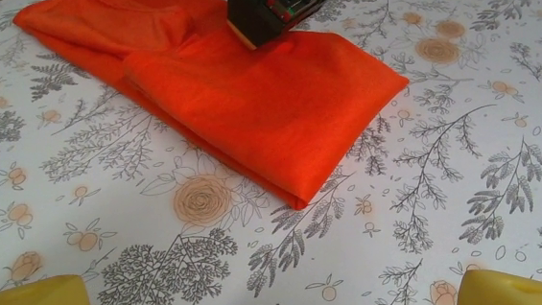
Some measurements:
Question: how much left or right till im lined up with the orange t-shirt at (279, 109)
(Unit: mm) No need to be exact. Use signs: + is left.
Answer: -8

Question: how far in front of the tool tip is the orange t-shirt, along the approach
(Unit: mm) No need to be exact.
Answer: 189

